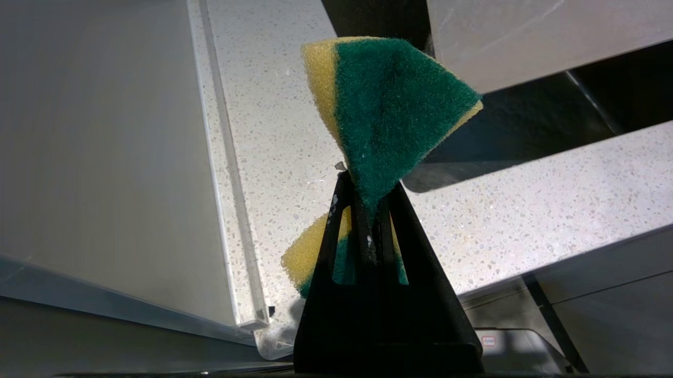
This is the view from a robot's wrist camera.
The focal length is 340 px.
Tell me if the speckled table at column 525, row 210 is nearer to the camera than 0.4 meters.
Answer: yes
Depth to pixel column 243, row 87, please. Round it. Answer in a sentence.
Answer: The picture puts pixel column 243, row 87 at a depth of 0.41 meters.
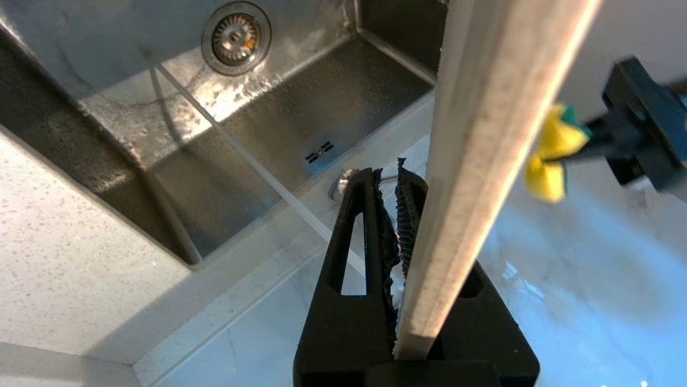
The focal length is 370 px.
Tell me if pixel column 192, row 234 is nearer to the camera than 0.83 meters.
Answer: yes
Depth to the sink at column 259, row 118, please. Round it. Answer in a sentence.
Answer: The picture puts the sink at column 259, row 118 at a depth of 0.64 meters.
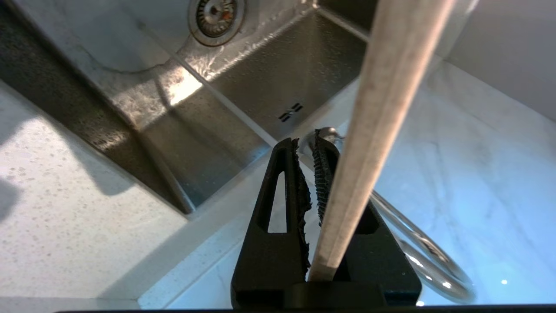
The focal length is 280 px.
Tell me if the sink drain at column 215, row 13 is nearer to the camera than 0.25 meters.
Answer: no
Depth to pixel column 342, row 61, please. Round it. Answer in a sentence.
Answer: The picture puts pixel column 342, row 61 at a depth of 0.56 meters.
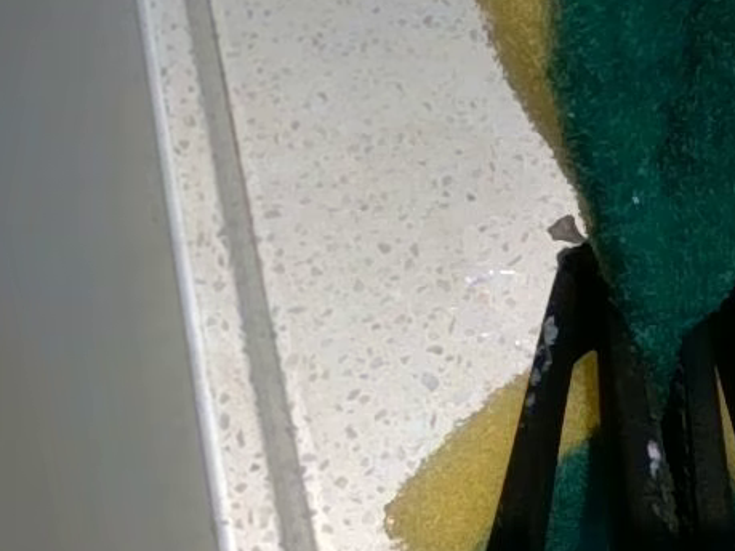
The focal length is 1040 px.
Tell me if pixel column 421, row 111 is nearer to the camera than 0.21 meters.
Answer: no
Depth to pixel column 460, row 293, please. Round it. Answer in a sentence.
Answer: The picture puts pixel column 460, row 293 at a depth of 0.36 meters.
